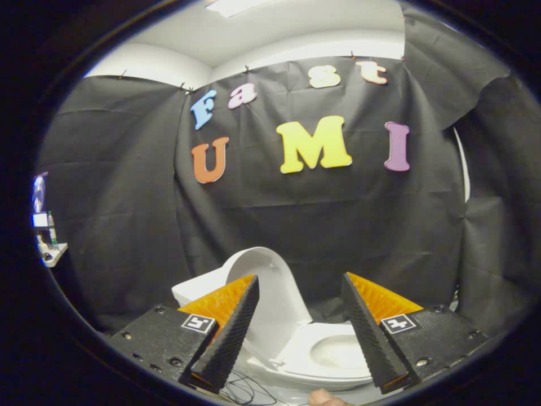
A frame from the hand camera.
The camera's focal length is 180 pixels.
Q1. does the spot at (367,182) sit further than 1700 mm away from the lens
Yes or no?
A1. no

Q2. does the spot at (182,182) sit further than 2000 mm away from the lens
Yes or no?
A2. no

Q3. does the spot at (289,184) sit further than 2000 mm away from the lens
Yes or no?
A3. no

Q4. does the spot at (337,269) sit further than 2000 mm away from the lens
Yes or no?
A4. no

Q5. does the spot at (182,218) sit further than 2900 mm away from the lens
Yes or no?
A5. no

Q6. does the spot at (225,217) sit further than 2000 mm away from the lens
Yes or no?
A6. no

